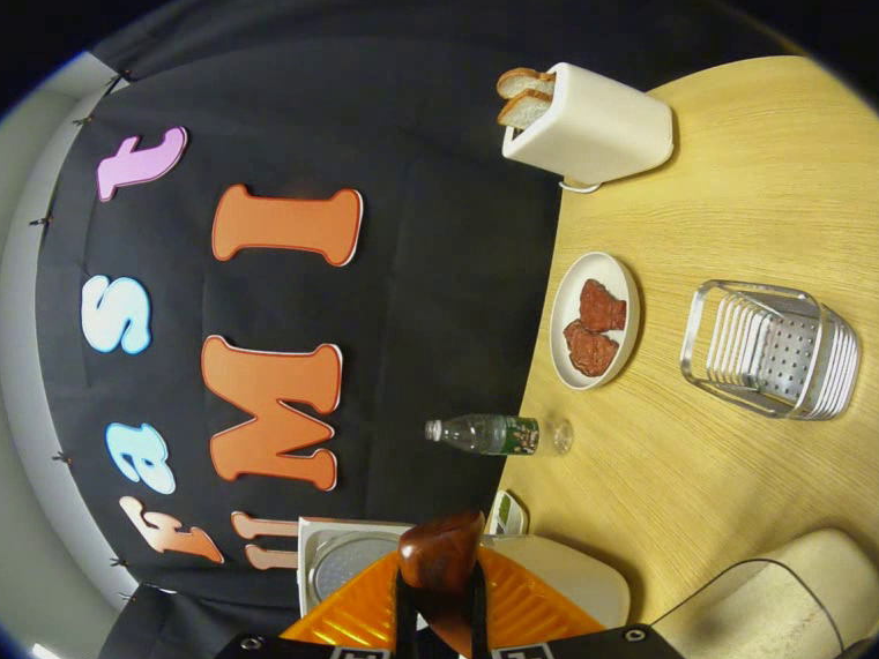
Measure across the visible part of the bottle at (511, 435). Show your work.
Real size ≈ 20.6 cm
Edge pixels: (425, 435), (570, 435)
Size in the image = 570 − 425 = 145 px
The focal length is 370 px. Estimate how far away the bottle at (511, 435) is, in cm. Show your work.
Depth = focal length × real size ÷ size in the image = 370 × 20.6 ÷ 145 = 52.6 cm
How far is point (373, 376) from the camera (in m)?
0.687
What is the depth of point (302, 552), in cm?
43.1
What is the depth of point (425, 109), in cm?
50.7
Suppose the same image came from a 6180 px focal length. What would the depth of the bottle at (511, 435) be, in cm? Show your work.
Depth = focal length × real size ÷ size in the image = 6180 × 20.6 ÷ 145 = 878.0 cm
